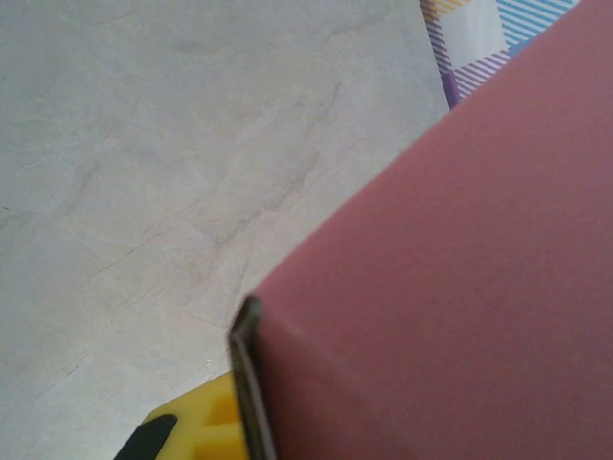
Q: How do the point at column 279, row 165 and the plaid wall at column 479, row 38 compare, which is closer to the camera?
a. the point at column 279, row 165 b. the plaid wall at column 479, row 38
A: a
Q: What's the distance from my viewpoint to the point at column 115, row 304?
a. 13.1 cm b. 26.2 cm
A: b
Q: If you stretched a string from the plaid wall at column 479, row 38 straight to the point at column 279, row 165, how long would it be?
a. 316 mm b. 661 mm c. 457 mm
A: c
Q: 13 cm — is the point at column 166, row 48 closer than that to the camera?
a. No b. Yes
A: a
